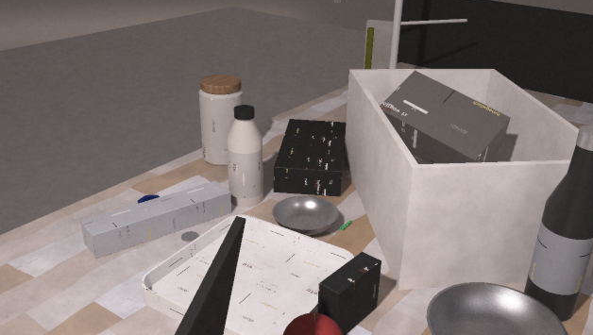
Tell me how far it is between the box near (311,159) and the jar near (218,114).
A) 11 inches
B) 7 inches
C) 31 inches
D) 19 inches
B
how far away is the bowl near (305,214) from the camera in this shot
A) 138 inches
B) 68 inches
C) 34 inches
C
depth of the box near (311,159)
A) 112 inches
B) 37 inches
C) 64 inches
B
Depth check: which is nearer the camera, the surface at (169,202) or the jar near (218,114)?
A) the jar near (218,114)
B) the surface at (169,202)
B
I want to know how far the surface at (585,197) is from the camera.
A) 35 inches
B) 23 inches
B
For the log: distance between the bowl near (305,214) and the surface at (526,188)?
A) 8 inches
B) 13 inches
B
From where this photo was taken, how far away is the surface at (350,133)?
A) 95 inches
B) 39 inches
C) 61 inches
D) 150 inches
B
Please verify whether the lens is less than 17 inches from the surface at (381,288).
A) No
B) Yes
A
